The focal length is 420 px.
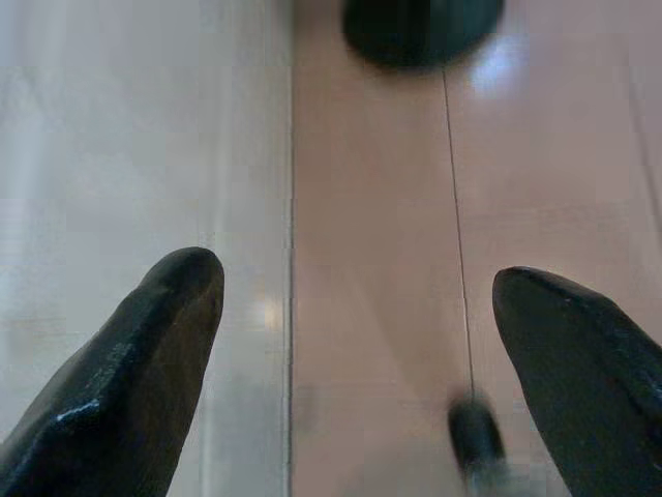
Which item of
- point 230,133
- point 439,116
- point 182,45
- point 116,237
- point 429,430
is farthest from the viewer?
point 439,116

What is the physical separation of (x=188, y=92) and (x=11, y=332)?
0.285m

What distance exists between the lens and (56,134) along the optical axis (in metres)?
0.278

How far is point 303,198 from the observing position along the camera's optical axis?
782mm

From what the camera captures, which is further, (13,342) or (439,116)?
(439,116)

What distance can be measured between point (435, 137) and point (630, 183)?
0.314 metres

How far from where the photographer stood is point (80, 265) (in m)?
0.287

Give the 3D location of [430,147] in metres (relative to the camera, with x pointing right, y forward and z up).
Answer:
(0.170, 0.761, 0.180)

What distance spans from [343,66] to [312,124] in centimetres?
13.8

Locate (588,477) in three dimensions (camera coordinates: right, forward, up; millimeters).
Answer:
(41, 69, -37)

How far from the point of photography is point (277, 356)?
644mm

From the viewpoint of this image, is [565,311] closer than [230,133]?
Yes

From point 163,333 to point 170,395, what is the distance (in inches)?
0.45

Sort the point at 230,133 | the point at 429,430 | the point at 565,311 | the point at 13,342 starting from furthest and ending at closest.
the point at 429,430 > the point at 230,133 > the point at 13,342 > the point at 565,311

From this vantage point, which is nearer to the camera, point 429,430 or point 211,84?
point 211,84

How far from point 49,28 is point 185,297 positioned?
0.302m

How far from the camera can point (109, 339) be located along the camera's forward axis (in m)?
0.064

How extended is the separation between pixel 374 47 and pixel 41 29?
0.661 metres

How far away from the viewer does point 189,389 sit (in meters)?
0.082

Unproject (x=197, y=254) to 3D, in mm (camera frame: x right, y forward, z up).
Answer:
(-31, 94, -1)

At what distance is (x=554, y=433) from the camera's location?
0.255 feet

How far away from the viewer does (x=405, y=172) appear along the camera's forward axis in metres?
0.757

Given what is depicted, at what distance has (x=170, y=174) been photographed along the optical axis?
1.290 feet
